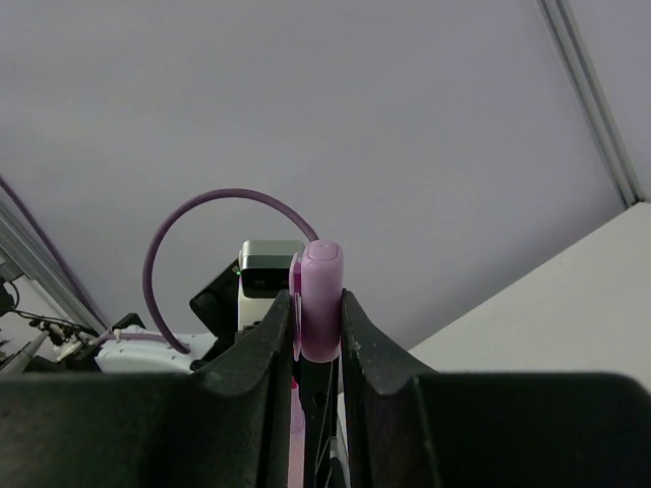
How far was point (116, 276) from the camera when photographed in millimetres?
744

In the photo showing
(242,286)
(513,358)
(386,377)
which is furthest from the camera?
(513,358)

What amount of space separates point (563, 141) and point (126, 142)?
2.670ft

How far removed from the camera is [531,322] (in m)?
0.648

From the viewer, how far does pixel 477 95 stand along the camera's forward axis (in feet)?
2.395

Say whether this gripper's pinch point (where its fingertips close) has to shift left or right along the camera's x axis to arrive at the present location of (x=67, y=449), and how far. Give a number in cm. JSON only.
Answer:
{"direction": "left", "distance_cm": 1.8}

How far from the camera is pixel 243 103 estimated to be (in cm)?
69.1

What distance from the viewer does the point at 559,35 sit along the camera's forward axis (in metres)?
0.706

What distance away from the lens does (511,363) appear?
0.603m

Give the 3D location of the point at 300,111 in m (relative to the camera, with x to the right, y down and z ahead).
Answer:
(-0.041, -0.237, 0.705)

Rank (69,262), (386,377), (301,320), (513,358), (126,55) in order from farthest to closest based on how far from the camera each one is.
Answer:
(69,262)
(126,55)
(513,358)
(301,320)
(386,377)

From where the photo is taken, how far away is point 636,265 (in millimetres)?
623

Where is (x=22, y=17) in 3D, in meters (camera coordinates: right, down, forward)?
(-0.475, -0.360, 0.624)

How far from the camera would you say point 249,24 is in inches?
26.00

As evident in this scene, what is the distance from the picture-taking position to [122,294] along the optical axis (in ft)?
2.471

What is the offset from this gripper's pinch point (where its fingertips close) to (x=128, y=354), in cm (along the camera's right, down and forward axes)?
(-22.6, 10.7, 31.4)

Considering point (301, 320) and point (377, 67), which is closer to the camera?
point (301, 320)

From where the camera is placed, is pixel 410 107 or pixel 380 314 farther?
pixel 380 314

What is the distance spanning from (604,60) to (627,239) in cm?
31.3

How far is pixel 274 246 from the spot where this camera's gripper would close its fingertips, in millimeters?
119

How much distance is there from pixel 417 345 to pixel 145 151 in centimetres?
65.3

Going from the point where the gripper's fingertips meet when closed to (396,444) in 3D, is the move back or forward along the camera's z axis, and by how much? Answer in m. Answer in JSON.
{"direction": "back", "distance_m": 0.102}

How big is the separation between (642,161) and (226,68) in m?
0.775

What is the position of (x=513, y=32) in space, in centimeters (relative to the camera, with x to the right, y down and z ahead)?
(34.1, -38.4, 70.9)

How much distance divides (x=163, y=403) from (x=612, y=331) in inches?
26.26

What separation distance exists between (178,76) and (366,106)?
32.8 centimetres

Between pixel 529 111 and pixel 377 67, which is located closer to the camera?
pixel 377 67
